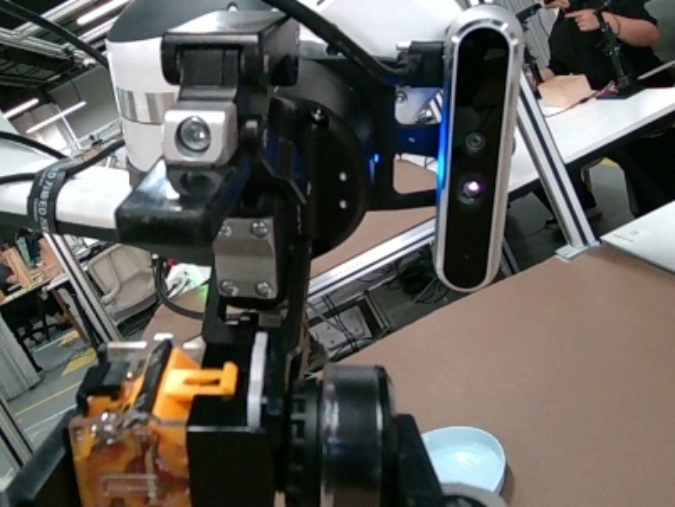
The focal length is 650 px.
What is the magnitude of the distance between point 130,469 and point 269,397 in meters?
0.03

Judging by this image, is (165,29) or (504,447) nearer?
(165,29)

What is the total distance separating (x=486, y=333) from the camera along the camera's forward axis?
1155mm

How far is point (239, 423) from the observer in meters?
0.12

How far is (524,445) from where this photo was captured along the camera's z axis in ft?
2.78

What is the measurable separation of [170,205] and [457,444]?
2.631ft

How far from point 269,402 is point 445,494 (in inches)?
1.54

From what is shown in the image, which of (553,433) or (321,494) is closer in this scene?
(321,494)

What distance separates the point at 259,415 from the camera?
0.12 metres

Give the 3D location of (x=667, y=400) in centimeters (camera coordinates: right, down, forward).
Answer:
(38.8, 17.2, 80.9)

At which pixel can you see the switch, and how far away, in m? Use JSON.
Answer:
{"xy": [202, 445], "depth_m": 0.124}

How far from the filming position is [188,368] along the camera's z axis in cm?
13.6

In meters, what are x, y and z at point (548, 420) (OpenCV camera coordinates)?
(0.268, 0.213, 0.871)

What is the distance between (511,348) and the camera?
1072 millimetres

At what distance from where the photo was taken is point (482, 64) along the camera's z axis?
0.20m

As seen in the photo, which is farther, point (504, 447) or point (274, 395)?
point (504, 447)

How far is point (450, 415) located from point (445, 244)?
79.2cm

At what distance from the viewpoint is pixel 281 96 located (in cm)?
20.7
